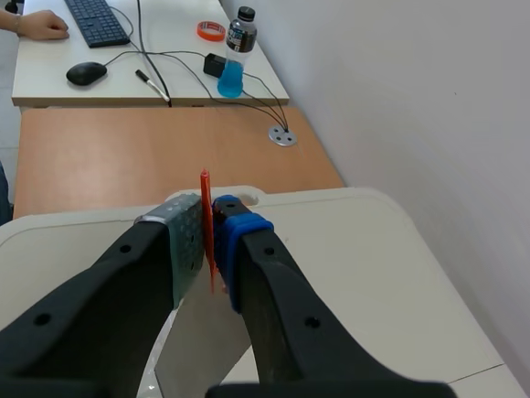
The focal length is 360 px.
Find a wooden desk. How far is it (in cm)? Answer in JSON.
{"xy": [127, 156], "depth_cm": 76.2}
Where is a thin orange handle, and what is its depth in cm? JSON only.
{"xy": [206, 218], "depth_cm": 12.5}
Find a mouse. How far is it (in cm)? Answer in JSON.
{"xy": [87, 72], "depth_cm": 85.5}
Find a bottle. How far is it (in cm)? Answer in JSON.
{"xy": [235, 52], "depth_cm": 88.2}
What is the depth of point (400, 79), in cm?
66.5
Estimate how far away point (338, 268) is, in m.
0.44
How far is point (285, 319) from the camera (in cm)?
6.6
